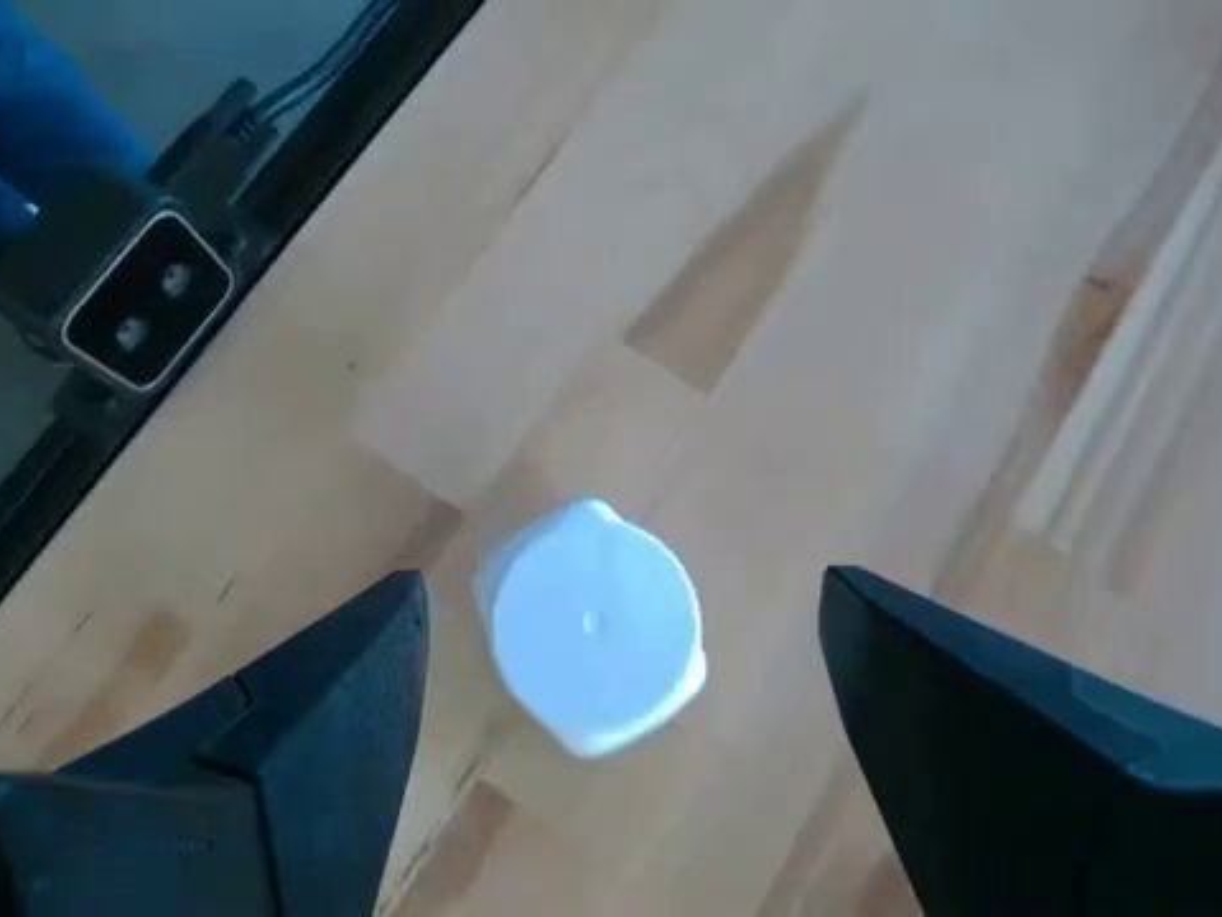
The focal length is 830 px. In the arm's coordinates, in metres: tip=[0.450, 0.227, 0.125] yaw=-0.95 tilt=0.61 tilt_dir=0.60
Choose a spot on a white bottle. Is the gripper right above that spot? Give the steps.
White bottle: at (596, 627)
Where the gripper would land: (610, 623)
Gap right in the image ≈ -0.002 m
Gap up in the image ≈ -0.001 m
Image right, in the arm's axes = (cos(yaw), sin(yaw)) = (cos(-0.95), sin(-0.95)) = (0.582, -0.813)
Image up, in the arm's axes = (-sin(yaw), cos(yaw)) = (0.813, 0.582)
Move = gap right × image right + gap up × image up = -0.002 × (0.582, -0.813) + (-0.001) × (0.813, 0.582) = (-0.002, 0.001) m
Target = tip + move = (0.450, 0.227) + (-0.002, 0.001) = (0.448, 0.228) m
Length of the move = √((-0.002)² + 0.001²) = 0.002 m
Lined up (within 0.02 m)? 0.002 < 0.02, so yes
